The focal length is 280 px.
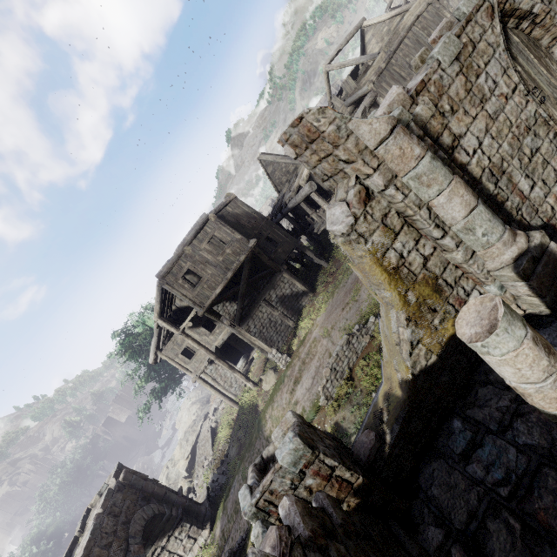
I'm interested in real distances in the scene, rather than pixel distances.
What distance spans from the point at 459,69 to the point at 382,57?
1716 cm

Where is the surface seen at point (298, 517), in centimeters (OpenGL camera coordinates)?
(22, -265, -308)

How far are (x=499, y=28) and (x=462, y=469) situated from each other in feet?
28.3

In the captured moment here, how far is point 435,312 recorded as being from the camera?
5430 mm

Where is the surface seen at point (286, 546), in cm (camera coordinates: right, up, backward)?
(8, -254, -264)

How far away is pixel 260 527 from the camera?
11.1 feet

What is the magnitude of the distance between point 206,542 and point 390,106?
19576 millimetres

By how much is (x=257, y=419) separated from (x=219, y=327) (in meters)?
7.00

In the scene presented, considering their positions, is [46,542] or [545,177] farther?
[46,542]

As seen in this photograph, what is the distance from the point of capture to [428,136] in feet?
17.4

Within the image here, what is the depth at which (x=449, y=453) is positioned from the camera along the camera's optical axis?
516cm

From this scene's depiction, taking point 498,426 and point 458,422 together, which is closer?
point 498,426

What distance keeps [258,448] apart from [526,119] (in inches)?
616

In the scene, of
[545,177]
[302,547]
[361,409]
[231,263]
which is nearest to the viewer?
[302,547]

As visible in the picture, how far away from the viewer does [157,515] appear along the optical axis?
13.2 meters

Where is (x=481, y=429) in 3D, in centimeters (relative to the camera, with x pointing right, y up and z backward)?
(365, -272, -501)

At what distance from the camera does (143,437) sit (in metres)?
71.1

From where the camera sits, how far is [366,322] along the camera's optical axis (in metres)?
11.8

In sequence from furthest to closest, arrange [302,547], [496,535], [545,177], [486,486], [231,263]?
[231,263] → [545,177] → [486,486] → [496,535] → [302,547]

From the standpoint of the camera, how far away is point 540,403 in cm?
279

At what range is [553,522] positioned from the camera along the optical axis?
12.1ft

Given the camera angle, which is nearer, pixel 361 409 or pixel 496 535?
pixel 496 535

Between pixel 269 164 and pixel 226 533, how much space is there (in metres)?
22.7
